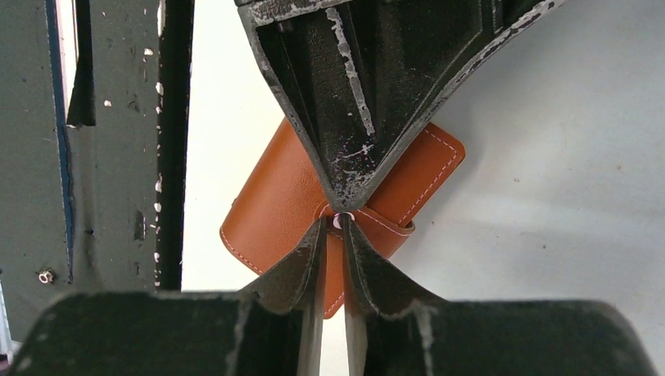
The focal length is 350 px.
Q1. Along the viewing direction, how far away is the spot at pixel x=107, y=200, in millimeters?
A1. The depth is 208 mm.

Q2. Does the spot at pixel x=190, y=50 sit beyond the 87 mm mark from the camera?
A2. Yes

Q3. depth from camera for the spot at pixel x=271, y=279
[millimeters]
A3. It's roughly 84 mm from the lens.

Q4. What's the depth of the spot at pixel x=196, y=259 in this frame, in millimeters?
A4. Somewhere near 211 mm.

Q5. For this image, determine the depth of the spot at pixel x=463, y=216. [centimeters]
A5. It's 16.9 cm away.

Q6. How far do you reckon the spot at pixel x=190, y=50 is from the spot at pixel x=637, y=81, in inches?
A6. Close to 7.7 in.

